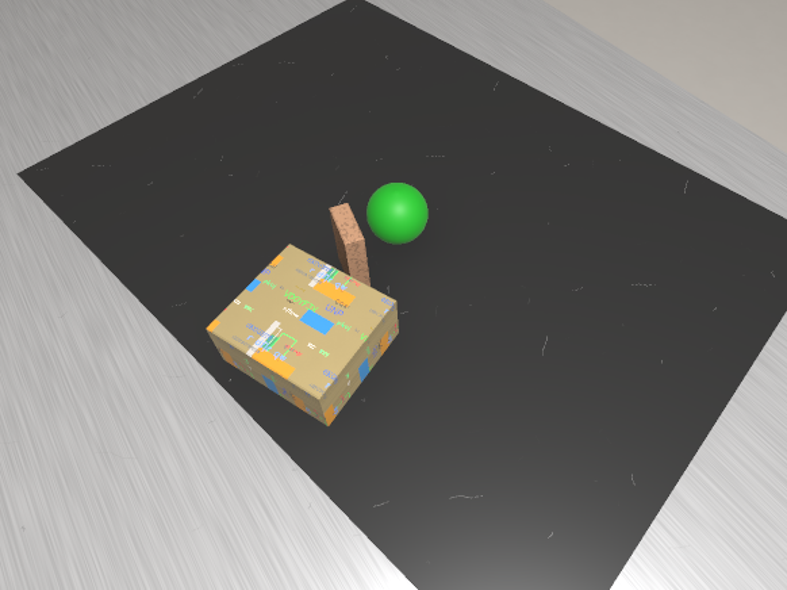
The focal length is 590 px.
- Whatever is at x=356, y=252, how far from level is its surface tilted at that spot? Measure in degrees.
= 90
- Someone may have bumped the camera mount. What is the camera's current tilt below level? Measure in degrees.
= 56
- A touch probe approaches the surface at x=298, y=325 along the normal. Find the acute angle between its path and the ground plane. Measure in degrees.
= 90
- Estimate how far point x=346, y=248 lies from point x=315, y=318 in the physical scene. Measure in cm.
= 4
